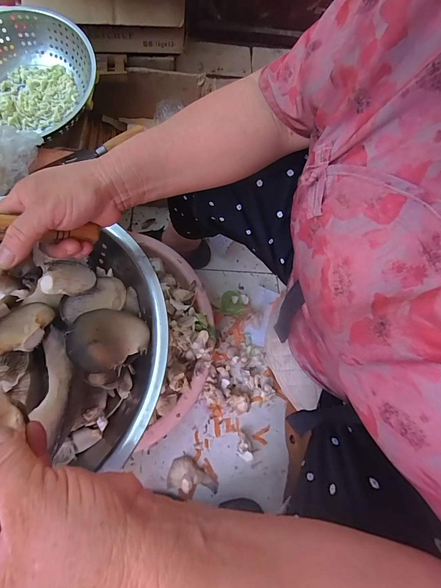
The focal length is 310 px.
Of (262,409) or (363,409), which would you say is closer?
(363,409)

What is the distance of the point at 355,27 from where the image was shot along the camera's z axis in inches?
7.53

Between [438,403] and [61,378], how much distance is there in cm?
31.5

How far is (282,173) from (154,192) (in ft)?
0.607

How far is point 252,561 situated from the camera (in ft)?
0.661

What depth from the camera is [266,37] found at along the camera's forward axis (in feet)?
3.523

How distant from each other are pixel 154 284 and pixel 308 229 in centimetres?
19.8

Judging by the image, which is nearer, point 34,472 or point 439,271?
point 34,472

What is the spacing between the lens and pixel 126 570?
170 mm

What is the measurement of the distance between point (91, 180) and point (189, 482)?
0.616 metres

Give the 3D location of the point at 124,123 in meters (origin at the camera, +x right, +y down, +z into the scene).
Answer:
(-0.301, -0.538, 0.827)

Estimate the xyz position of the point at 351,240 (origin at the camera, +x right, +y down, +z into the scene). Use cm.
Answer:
(9.3, -4.4, 23.7)

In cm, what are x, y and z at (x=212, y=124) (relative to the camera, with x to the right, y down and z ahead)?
(-0.8, -16.5, 26.7)

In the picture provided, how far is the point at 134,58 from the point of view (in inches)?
26.62

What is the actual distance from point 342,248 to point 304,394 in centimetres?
37.2

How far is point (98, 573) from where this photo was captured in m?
0.164

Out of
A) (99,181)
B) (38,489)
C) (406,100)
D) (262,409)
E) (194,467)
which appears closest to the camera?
(38,489)

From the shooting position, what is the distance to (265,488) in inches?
28.24

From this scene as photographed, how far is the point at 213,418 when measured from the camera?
72.7cm

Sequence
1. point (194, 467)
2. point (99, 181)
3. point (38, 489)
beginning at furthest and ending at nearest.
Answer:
point (194, 467) > point (99, 181) > point (38, 489)

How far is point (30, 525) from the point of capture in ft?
0.522

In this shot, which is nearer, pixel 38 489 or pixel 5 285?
pixel 38 489

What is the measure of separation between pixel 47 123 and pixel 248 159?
0.561 metres
